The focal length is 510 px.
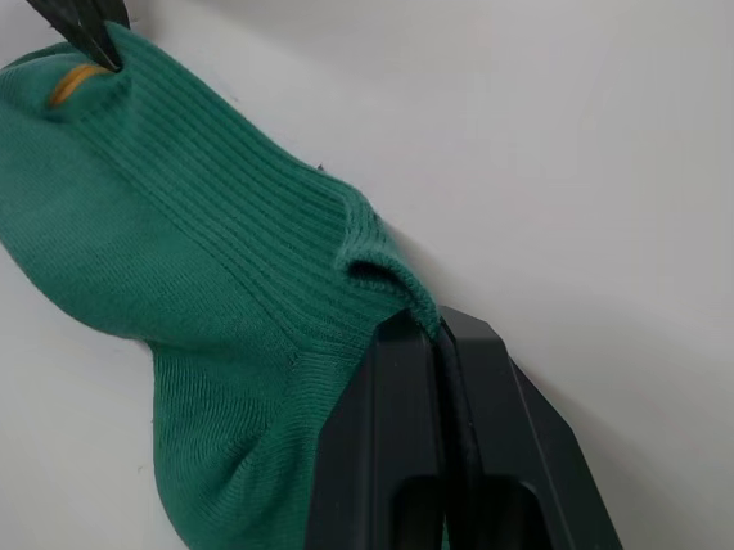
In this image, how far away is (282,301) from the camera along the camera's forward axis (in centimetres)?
11.5

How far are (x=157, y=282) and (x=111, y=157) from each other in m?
0.054

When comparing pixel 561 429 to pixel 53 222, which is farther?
pixel 53 222

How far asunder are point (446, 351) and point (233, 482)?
0.060 metres

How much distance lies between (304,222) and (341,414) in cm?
6.4

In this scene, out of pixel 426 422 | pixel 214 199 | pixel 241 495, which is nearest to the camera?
pixel 426 422

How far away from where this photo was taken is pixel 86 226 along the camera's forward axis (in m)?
0.136

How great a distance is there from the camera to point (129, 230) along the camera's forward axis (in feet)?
0.440

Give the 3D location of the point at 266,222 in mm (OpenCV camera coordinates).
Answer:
(-25, -13, 126)

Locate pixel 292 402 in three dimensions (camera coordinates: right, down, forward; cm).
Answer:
(-1.6, 2.7, 10.8)

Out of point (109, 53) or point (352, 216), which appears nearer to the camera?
point (352, 216)

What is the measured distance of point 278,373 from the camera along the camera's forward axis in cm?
11.2

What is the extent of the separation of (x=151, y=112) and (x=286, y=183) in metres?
0.058

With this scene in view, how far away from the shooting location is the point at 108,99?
164 millimetres

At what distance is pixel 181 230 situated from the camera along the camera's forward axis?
13.2 cm

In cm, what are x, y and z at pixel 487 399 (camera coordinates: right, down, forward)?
(1.6, 1.6, 6.5)

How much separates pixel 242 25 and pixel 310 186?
0.113m

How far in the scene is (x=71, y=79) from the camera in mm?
169

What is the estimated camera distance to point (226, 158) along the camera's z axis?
5.44 inches

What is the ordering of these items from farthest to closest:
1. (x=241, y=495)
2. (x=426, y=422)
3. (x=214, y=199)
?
(x=214, y=199) → (x=241, y=495) → (x=426, y=422)

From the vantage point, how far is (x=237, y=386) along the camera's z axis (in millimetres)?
115

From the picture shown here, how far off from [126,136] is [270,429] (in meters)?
0.102
